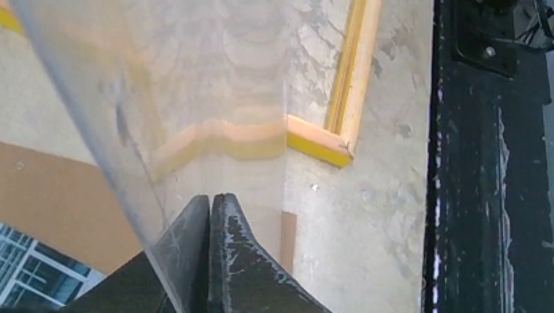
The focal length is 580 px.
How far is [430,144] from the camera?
50.7cm

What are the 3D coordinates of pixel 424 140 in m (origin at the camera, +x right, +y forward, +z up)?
(0.125, 0.502, 0.015)

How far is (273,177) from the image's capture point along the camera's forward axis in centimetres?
42.2

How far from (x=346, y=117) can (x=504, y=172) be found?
0.16 m

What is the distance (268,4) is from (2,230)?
269mm

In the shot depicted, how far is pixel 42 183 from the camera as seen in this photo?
1.177ft

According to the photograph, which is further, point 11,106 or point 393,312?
point 393,312

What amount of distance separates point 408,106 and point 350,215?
0.12 m

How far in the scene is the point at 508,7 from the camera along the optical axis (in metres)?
0.58

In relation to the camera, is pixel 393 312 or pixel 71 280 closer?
pixel 71 280

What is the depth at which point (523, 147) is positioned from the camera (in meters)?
0.53

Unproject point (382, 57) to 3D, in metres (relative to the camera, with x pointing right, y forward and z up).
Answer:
(0.094, 0.523, 0.090)

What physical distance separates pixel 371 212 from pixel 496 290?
0.370 ft

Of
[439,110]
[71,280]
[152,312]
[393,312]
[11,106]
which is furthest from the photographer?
[439,110]

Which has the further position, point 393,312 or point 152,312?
point 393,312

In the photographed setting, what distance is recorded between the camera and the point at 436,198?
480 millimetres

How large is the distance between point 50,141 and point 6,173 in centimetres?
3.6

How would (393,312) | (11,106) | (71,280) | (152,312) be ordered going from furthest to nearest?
(393,312) > (11,106) > (71,280) > (152,312)

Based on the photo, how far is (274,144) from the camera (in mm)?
432

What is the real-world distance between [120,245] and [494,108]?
0.36 meters

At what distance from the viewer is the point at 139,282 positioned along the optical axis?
8.9 cm

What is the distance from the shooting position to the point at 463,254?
46.5cm

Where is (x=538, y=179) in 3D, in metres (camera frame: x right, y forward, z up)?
(0.229, 0.524, -0.019)
